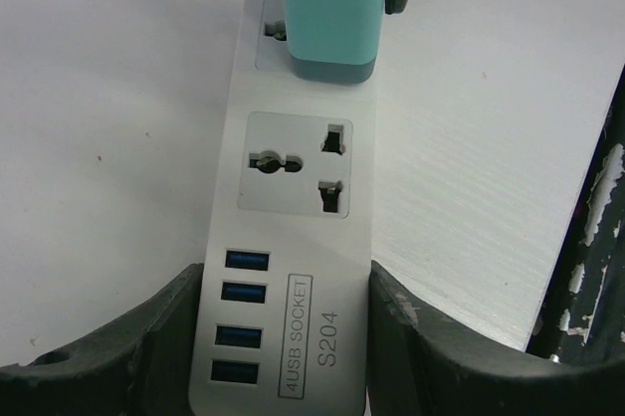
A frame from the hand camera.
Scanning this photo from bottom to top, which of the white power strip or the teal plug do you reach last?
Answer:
the teal plug
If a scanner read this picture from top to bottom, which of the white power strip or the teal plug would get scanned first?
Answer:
the teal plug
